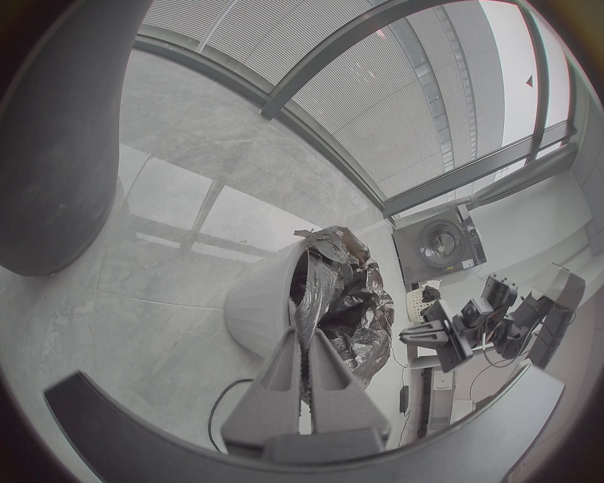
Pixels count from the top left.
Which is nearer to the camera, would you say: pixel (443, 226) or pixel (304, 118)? pixel (304, 118)
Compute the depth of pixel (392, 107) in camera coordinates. about 69.5 centimetres
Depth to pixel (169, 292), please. about 25.0 centimetres
